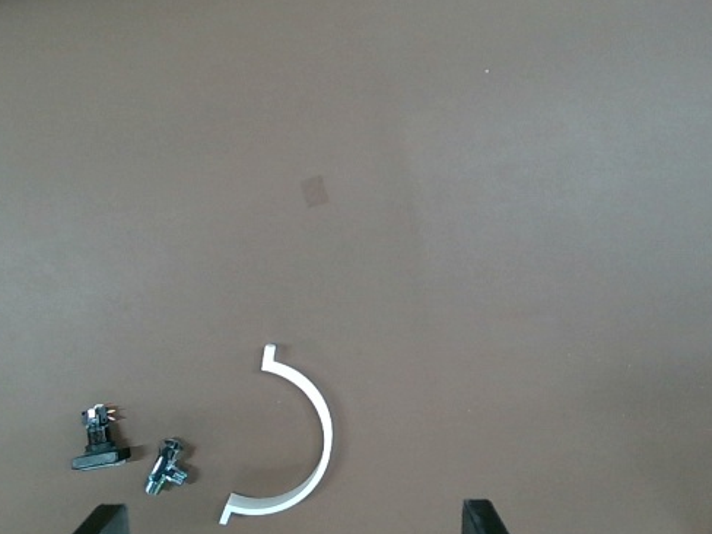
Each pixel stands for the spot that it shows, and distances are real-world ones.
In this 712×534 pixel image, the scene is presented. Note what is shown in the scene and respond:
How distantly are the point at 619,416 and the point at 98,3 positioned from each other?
69.9 centimetres

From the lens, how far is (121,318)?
0.594 meters

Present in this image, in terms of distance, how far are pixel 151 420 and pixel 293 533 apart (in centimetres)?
19.6

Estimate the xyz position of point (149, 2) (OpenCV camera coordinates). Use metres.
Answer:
(-0.218, -0.278, 0.600)

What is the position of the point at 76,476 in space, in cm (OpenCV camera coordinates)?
(-30.6, 22.9, 59.1)

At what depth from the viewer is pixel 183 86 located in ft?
1.964

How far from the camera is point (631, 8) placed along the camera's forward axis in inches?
23.51

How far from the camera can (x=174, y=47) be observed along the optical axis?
1.966 ft

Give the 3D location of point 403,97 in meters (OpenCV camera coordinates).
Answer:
(0.048, -0.175, 0.597)

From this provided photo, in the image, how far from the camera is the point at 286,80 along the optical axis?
1.962 feet

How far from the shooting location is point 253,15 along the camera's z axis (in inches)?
23.60

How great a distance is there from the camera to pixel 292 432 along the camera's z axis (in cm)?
59.1

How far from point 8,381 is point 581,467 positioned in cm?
62.3

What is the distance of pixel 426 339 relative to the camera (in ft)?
1.943

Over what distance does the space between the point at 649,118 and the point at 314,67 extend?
1.141ft

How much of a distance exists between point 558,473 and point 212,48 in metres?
0.575

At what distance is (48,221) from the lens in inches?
23.49

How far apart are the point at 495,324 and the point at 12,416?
53.1 cm
